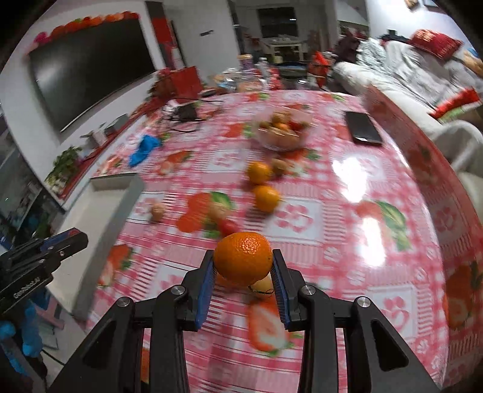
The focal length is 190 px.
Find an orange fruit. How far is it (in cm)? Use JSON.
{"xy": [242, 257], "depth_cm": 10.0}
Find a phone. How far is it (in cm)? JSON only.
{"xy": [363, 131], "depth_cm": 32.1}
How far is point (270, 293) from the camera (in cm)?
17.3
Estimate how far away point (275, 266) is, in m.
0.10
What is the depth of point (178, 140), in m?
0.44
